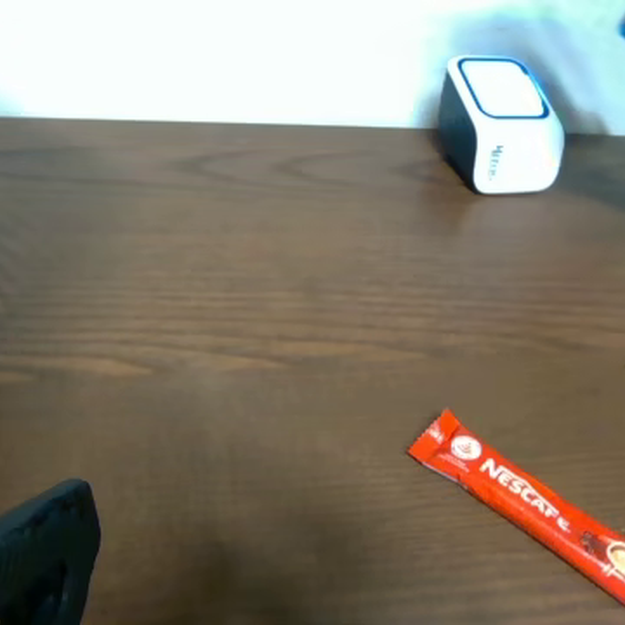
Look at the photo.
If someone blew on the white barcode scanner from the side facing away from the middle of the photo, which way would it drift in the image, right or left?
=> left
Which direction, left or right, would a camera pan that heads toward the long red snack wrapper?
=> right
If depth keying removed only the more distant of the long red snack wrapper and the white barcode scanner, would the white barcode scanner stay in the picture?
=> no
